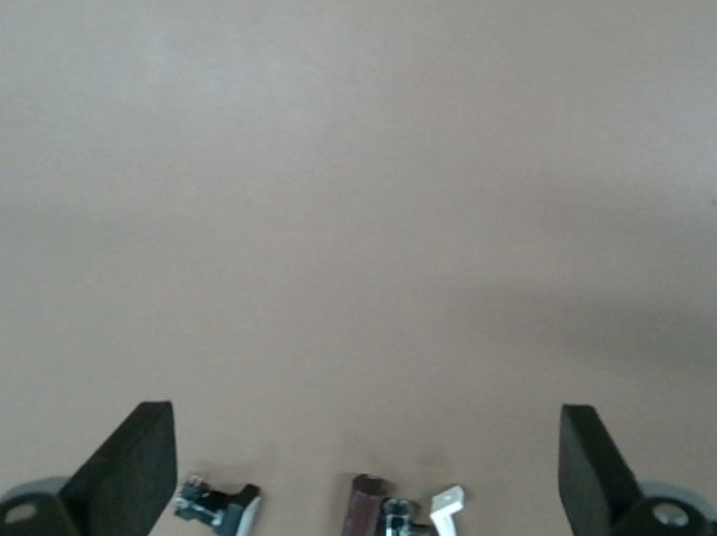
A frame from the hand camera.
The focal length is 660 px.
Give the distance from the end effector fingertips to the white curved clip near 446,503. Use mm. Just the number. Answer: 402
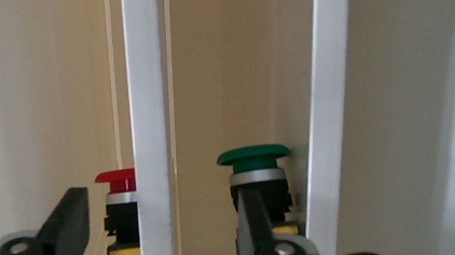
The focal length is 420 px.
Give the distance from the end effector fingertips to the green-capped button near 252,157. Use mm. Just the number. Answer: 63
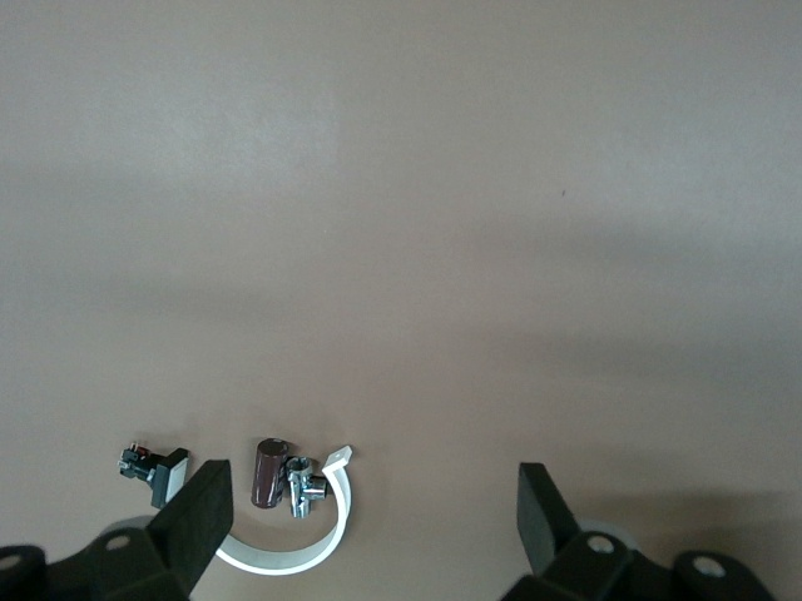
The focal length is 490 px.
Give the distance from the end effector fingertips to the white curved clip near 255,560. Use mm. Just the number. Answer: 417
